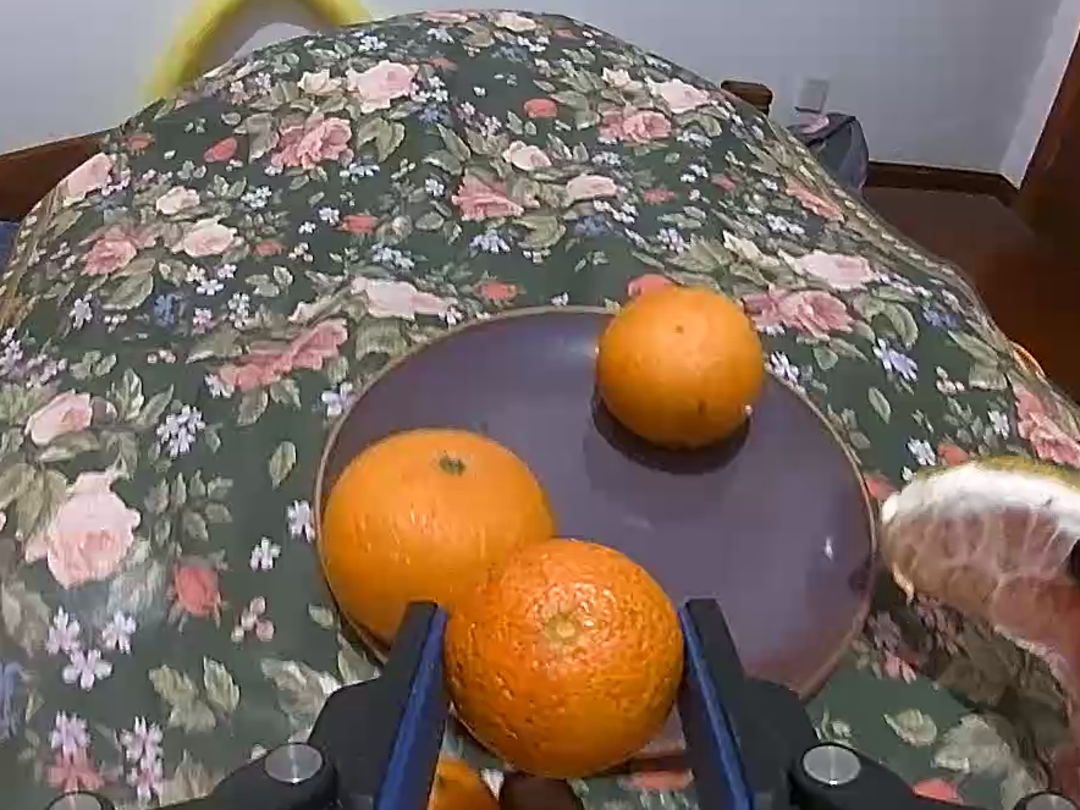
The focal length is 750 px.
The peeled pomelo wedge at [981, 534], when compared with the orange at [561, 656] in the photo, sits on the right.
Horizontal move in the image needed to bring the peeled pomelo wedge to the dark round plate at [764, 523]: left.
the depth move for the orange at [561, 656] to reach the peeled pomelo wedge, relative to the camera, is farther
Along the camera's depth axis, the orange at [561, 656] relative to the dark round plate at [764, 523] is closer.
